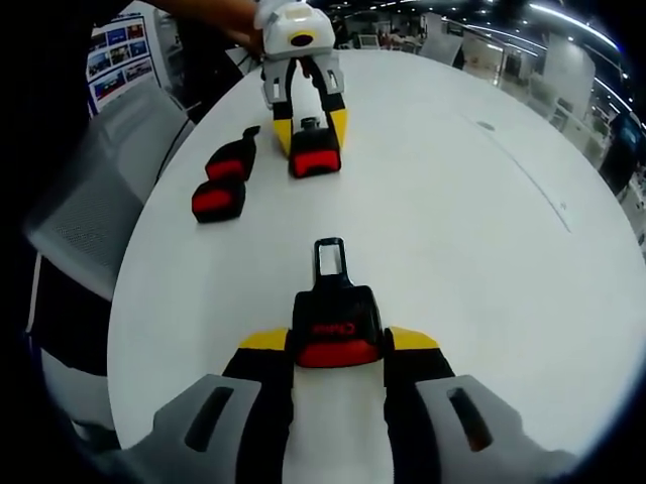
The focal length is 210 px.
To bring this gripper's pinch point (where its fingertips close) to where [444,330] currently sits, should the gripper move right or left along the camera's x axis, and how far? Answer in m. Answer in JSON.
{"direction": "right", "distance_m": 0.074}

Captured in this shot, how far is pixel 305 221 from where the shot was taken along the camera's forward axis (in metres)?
0.184

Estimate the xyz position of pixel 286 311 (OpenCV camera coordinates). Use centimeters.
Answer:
(-3.0, 5.0, 13.9)

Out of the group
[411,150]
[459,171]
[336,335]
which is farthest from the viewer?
[411,150]

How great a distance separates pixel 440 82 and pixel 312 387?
85.7cm

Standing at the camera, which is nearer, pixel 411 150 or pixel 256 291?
pixel 256 291

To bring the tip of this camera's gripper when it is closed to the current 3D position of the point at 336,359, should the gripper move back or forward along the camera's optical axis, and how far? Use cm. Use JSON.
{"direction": "back", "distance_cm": 2.8}

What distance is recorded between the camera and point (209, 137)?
33.2cm

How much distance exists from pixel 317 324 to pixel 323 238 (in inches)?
3.11

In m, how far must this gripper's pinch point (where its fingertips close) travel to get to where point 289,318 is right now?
0.034

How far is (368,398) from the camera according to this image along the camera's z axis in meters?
0.100

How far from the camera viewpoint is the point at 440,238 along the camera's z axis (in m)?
0.164

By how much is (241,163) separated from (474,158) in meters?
0.298

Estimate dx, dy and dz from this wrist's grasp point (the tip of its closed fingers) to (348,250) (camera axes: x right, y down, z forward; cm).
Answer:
(1.0, -5.2, 3.8)

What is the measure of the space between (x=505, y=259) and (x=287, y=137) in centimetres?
25.6

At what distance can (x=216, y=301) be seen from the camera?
144mm

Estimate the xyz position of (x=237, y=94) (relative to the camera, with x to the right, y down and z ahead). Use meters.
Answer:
(-0.301, -0.468, 0.533)

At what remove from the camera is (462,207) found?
182mm

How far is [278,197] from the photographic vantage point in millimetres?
206

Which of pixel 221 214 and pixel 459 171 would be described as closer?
pixel 221 214

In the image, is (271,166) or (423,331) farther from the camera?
(271,166)

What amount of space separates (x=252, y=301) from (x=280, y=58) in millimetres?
256

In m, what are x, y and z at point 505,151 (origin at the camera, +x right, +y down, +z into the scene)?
(0.299, -0.147, 0.251)

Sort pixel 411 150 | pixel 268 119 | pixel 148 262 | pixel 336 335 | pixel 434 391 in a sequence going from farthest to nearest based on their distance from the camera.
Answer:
pixel 268 119 > pixel 411 150 > pixel 148 262 > pixel 336 335 > pixel 434 391

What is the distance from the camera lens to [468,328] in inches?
4.64

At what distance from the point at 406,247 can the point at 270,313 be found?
0.113 m

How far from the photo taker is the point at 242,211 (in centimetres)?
19.9
